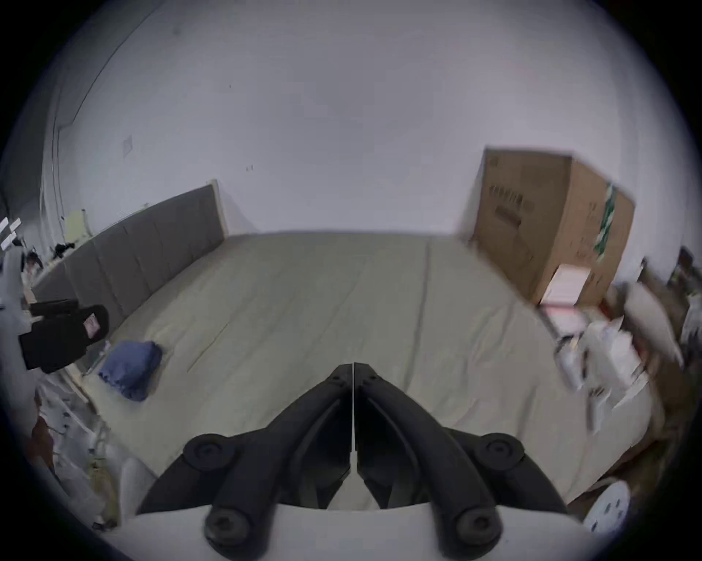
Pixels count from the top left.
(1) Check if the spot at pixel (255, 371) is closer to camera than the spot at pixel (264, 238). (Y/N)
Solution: Y
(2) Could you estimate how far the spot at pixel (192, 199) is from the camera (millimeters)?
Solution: 852 mm
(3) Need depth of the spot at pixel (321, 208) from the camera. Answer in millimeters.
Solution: 1042 mm
